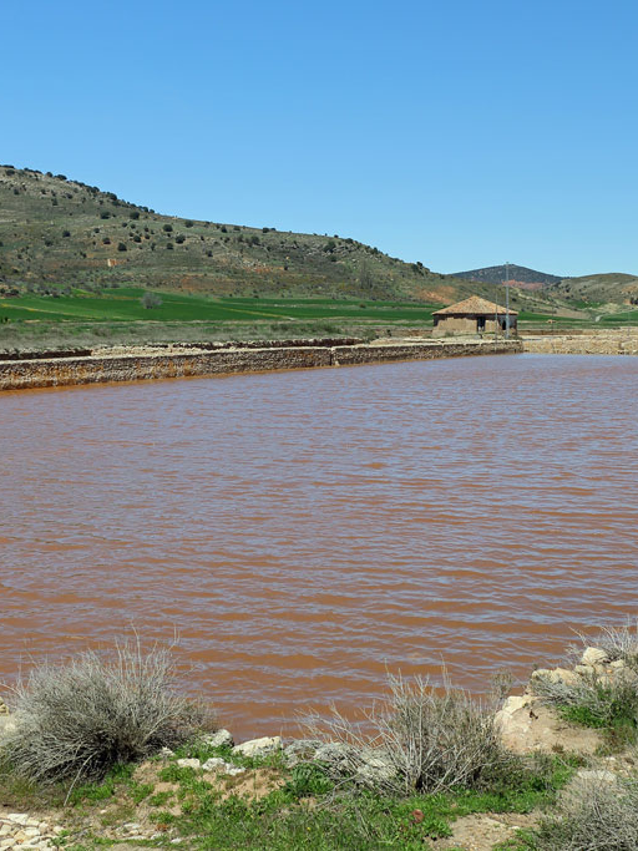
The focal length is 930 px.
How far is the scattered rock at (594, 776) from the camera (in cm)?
449.6
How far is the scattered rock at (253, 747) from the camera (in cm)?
500.4
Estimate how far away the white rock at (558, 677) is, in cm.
596.7
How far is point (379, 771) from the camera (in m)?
4.516
